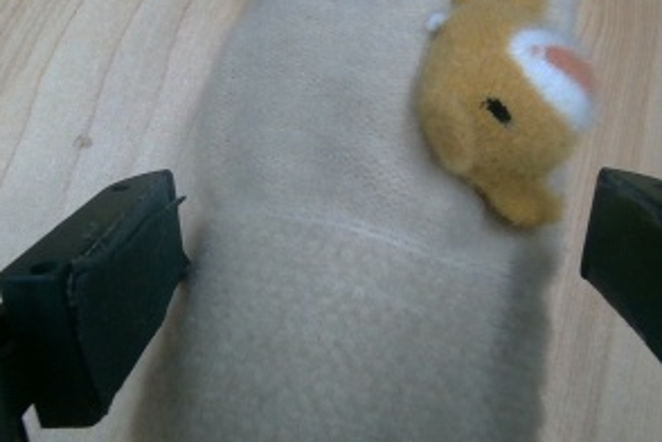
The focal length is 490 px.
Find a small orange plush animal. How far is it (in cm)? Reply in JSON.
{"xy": [505, 80], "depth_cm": 8.8}
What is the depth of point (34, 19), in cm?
13.9
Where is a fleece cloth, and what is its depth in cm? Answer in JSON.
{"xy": [350, 361], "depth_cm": 8.3}
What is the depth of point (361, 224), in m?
0.090
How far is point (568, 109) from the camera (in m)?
0.087
